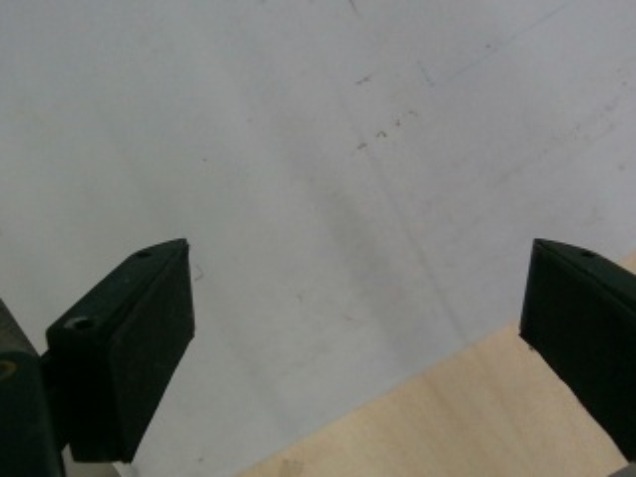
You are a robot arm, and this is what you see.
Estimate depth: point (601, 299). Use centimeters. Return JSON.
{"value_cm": 7.3}
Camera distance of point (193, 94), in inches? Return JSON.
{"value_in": 8.5}
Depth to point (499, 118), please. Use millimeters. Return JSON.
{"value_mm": 215}
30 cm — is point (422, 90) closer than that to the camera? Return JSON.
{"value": true}
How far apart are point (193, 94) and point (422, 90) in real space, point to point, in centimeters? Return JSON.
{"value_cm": 11.4}
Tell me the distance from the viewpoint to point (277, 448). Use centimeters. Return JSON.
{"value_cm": 23.6}
